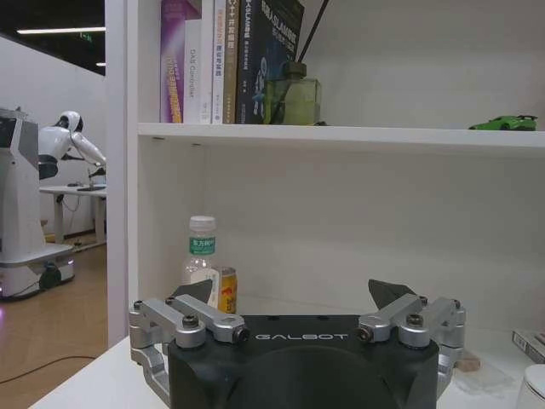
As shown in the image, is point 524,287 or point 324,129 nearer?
point 324,129

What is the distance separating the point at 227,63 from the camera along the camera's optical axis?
51.7 centimetres

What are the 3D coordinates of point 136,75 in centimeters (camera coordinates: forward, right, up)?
(49.7, -20.4, 19.9)

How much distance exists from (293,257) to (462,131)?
0.418 metres

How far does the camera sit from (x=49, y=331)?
2.020 metres

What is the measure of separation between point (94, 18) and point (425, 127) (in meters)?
6.993

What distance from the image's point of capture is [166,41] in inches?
21.41

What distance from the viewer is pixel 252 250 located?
74.1cm

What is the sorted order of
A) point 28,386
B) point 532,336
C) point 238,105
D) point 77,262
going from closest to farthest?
1. point 238,105
2. point 532,336
3. point 28,386
4. point 77,262

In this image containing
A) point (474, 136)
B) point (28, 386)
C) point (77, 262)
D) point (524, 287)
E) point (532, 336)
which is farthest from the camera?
point (77, 262)

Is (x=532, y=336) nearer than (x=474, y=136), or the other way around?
(x=474, y=136)

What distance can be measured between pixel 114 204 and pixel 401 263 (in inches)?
26.44

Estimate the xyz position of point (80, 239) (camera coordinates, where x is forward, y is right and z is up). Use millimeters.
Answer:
(4225, -2446, -386)

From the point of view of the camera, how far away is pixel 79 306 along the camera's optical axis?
7.787 ft

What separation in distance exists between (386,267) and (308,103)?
0.361 m

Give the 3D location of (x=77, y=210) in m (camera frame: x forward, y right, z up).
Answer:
(4.334, -2.554, -0.030)

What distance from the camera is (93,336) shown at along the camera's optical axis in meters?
1.980

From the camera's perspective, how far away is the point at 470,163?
2.027 feet

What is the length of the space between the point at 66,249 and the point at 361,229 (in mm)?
2827

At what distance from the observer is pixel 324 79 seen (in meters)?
0.666

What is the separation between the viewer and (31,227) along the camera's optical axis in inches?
97.39

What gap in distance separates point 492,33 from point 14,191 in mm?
2811

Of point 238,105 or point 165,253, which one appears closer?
point 238,105
